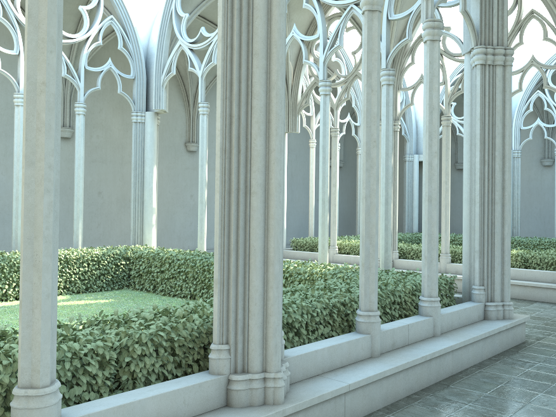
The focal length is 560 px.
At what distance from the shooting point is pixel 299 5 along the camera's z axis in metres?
15.3

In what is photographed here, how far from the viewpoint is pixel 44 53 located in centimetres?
318

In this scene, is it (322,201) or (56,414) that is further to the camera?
(322,201)

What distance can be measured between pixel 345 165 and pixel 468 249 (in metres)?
18.7

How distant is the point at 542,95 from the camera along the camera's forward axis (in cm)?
1971

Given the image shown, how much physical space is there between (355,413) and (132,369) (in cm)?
198

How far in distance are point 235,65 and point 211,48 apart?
7981 millimetres

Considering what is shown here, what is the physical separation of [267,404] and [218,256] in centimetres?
116

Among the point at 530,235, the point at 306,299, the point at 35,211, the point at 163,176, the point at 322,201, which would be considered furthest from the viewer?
the point at 530,235

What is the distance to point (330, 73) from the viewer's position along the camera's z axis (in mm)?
20253

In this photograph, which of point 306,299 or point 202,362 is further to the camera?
point 306,299

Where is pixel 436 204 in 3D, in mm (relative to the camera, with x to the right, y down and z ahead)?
(1854, -45, 6535)

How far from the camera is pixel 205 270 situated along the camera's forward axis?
33.8 ft

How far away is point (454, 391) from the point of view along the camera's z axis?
18.5 ft

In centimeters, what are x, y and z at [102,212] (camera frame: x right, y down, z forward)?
(-536, 11, 1738)

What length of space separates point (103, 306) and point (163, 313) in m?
5.44

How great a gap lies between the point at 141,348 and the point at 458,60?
11.2 metres

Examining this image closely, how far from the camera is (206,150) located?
12069 millimetres

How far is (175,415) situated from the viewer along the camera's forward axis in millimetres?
3851

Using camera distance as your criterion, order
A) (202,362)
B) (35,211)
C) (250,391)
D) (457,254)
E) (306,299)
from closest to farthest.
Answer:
(35,211) < (250,391) < (202,362) < (306,299) < (457,254)

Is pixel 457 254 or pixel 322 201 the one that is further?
pixel 457 254

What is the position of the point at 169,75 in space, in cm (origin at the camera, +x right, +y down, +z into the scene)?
(-246, -302, 1284)

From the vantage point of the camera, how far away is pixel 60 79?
10.9 ft
